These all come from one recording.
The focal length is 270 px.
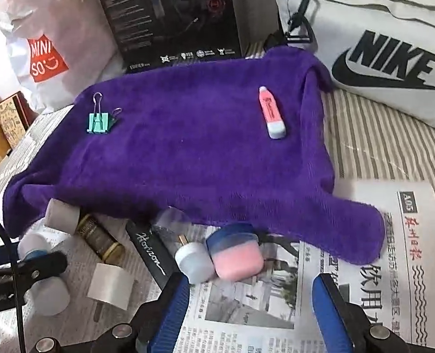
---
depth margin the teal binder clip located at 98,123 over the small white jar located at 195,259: 17 cm
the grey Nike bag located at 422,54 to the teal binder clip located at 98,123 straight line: 38 cm
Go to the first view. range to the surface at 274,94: 30 cm
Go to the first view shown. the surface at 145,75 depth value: 36 cm
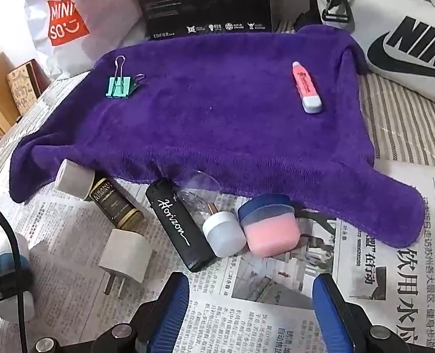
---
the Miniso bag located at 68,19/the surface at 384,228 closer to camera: the surface at 384,228
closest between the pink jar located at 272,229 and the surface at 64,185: the pink jar located at 272,229
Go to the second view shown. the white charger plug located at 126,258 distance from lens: 16 cm
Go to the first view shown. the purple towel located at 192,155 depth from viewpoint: 27 cm
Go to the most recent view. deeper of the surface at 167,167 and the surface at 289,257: the surface at 167,167
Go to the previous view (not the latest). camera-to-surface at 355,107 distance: 27 cm
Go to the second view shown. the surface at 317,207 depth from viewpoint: 17 cm
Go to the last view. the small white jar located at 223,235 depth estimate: 16 cm
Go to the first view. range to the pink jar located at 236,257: 17 cm
